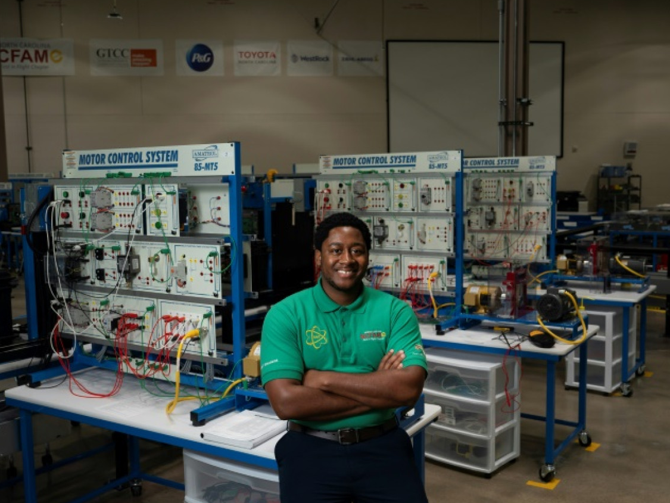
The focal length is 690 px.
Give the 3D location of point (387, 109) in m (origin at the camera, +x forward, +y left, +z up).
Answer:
(15.98, -1.21, 3.28)

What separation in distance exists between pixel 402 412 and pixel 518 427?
2.16 meters

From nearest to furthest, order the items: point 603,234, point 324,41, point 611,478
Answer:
point 611,478
point 603,234
point 324,41

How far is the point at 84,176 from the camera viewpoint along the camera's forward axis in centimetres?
391

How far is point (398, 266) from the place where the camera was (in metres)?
5.65

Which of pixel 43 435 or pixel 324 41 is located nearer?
pixel 43 435

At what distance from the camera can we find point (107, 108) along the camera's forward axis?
1486cm

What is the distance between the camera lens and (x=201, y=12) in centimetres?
1511

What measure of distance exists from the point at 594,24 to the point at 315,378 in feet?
54.4

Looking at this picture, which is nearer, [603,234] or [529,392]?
[529,392]

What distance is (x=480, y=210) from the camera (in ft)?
25.7

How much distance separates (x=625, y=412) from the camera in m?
5.71

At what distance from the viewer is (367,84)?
15.9 metres

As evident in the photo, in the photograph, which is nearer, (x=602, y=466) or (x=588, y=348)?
(x=602, y=466)

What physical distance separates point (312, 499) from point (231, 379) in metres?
1.21

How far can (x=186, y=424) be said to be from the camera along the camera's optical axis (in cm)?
312

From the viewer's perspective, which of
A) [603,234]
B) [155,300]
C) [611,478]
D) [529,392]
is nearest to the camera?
[155,300]

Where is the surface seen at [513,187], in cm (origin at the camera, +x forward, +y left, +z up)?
(755, -194, 70)

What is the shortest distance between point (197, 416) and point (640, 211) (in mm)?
10531

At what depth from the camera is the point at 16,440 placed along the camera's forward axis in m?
3.56

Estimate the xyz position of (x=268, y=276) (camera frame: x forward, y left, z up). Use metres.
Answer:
(5.23, 0.51, -0.19)

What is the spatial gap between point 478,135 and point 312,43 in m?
4.41

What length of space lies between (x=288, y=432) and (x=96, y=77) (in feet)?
46.0
